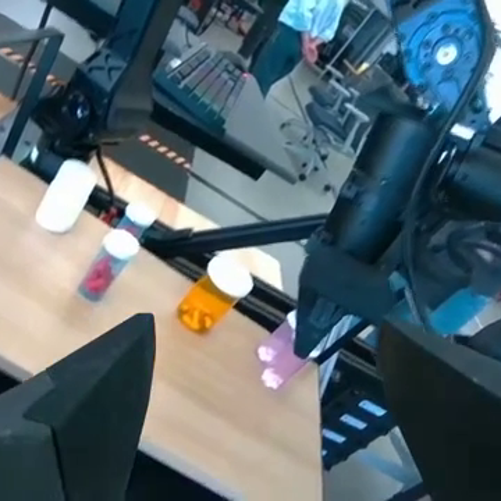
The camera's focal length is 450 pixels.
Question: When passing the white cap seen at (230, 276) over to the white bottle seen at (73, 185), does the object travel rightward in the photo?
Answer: no

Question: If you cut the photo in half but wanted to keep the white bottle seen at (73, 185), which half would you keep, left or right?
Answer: left

